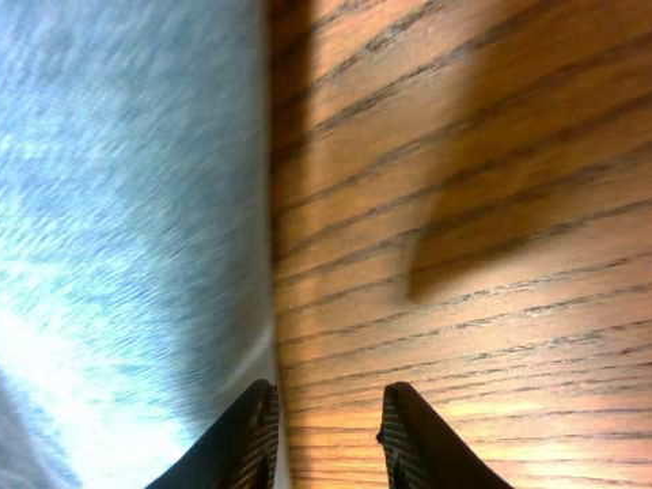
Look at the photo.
Prompt: Looking at this photo, what's the depth of the denim at x=76, y=232? In centimeters, please.
Response: Approx. 12.7cm.

Prompt: Estimate the camera's range to the spot at pixel x=79, y=302. In centimeters, please.
Response: Approx. 14.2cm.

Prompt: the depth at the spot at pixel x=224, y=179? In centimeters, please.
Response: Approx. 10.7cm.

